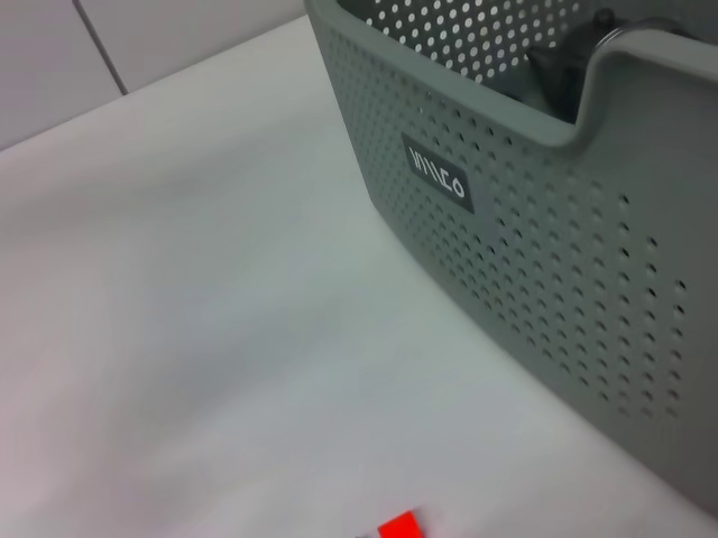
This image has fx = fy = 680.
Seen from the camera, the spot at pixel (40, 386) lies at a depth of 0.43 m.
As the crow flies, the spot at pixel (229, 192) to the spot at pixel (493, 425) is 0.31 m.
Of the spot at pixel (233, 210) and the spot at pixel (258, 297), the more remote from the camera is the spot at pixel (233, 210).
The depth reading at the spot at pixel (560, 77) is 0.45 m.
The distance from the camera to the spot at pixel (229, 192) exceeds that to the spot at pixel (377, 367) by 0.17 m.
